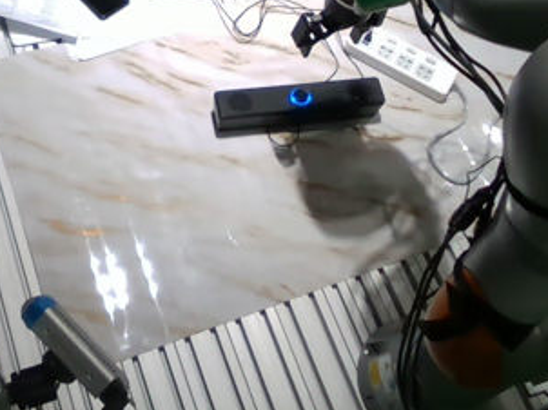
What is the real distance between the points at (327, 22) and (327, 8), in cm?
2.5
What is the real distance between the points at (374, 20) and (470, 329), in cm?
55.0
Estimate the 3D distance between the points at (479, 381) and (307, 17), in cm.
56.6
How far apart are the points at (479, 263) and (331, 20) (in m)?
0.463
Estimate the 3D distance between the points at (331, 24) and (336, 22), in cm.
0.9
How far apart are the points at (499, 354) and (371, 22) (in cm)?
57.4
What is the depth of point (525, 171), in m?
0.781
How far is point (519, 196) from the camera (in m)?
0.837
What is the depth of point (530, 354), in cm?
94.2
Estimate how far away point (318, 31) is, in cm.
127.1
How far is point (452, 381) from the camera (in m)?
0.982
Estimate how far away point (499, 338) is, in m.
0.925
